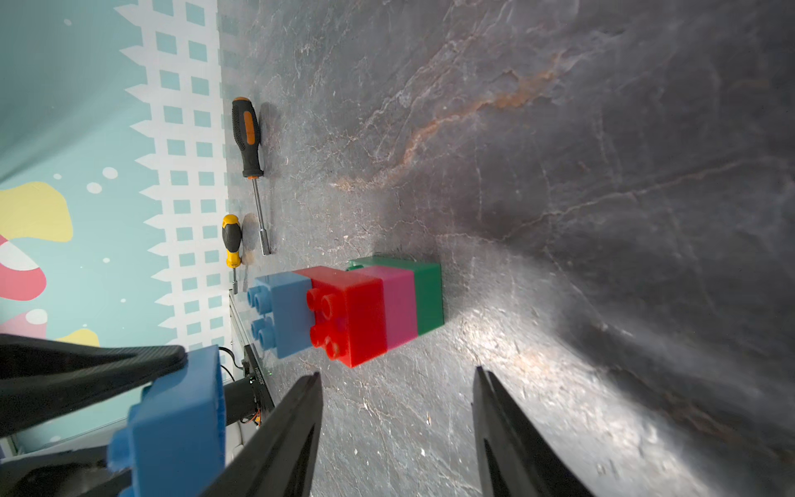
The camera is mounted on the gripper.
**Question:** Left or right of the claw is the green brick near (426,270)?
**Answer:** right

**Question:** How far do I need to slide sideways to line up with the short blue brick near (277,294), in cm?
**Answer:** 5.7 left

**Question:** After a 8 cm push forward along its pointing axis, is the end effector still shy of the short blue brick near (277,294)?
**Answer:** No

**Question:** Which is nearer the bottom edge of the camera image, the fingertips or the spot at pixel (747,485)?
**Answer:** The spot at pixel (747,485)

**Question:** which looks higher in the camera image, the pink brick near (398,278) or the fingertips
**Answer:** The pink brick near (398,278)

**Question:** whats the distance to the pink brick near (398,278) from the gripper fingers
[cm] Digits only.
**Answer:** 4.9

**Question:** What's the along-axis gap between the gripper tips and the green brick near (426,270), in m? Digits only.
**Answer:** 0.058

